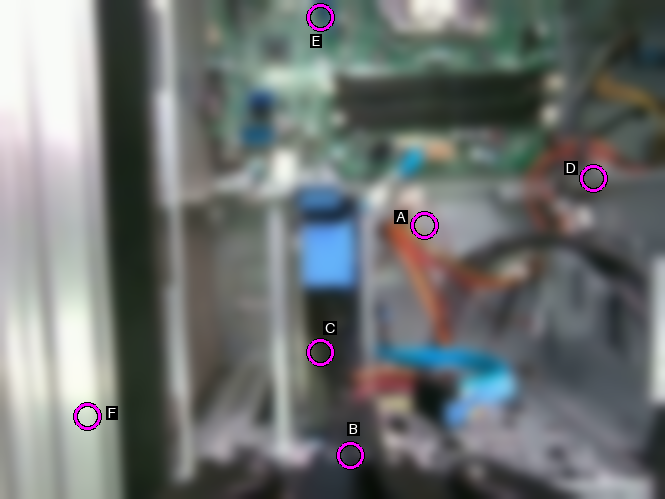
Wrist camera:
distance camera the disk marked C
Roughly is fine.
0.21 metres
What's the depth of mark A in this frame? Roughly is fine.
0.35 metres
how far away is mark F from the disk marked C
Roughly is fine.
0.26 metres
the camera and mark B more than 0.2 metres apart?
no
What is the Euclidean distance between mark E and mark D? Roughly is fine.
0.21 metres
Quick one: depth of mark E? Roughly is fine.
0.33 metres
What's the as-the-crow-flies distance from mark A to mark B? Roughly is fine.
0.25 metres
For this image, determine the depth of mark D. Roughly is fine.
0.30 metres
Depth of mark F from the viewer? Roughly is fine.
0.36 metres
